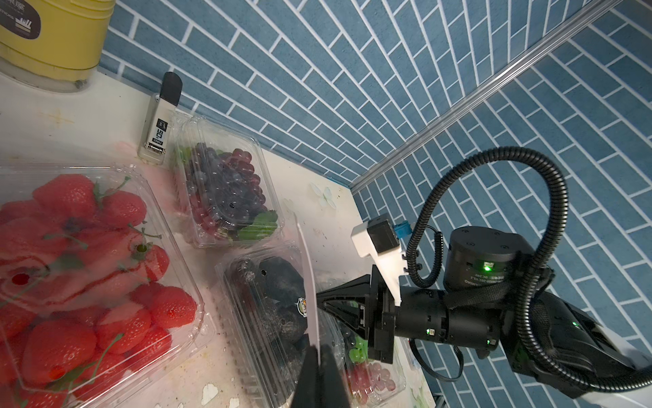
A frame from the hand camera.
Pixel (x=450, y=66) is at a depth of 57.3 cm.
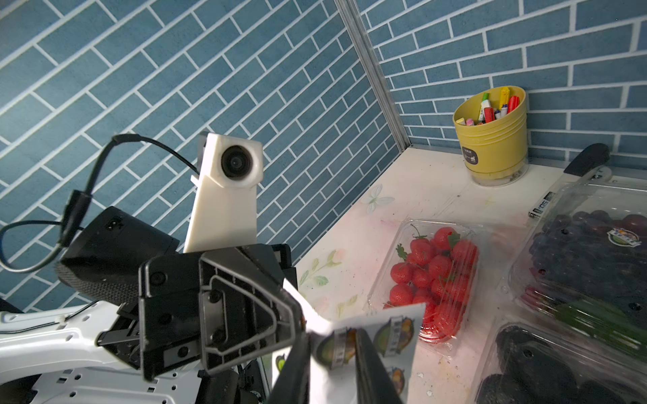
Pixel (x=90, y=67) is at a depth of 43.4 cm.
